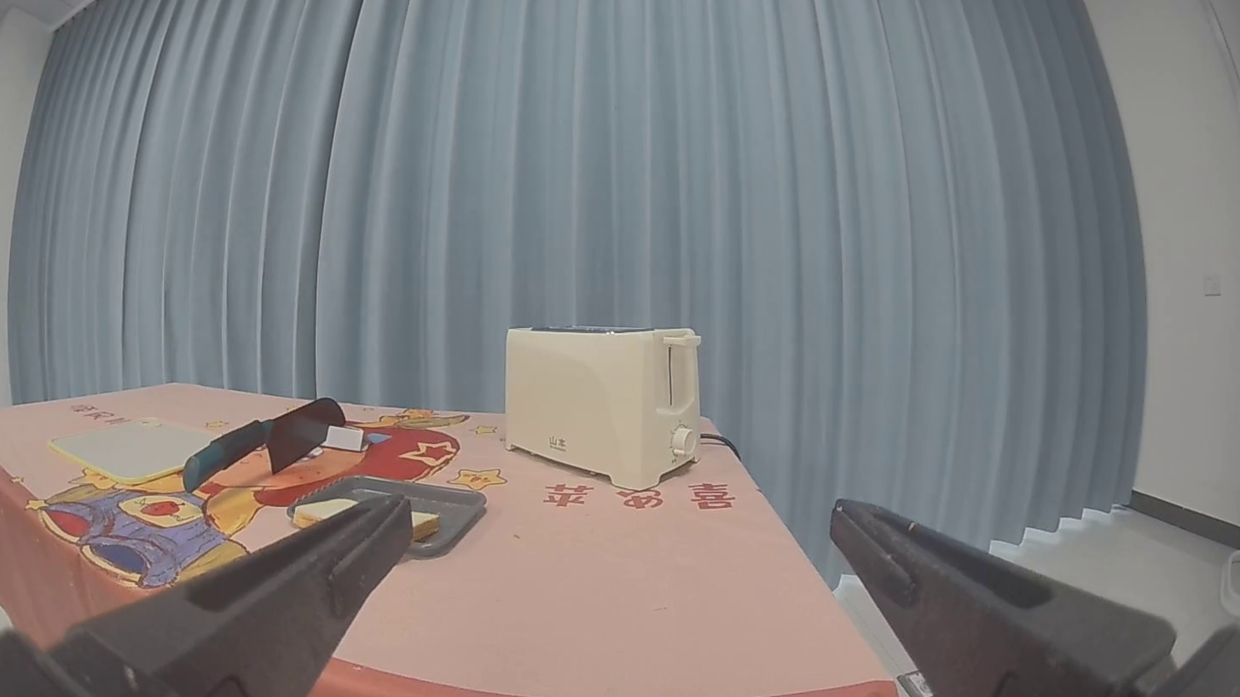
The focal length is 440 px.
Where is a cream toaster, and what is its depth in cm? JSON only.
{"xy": [593, 400], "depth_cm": 45.8}
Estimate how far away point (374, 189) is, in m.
1.266
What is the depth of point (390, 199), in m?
1.250
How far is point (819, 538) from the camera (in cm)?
120.7
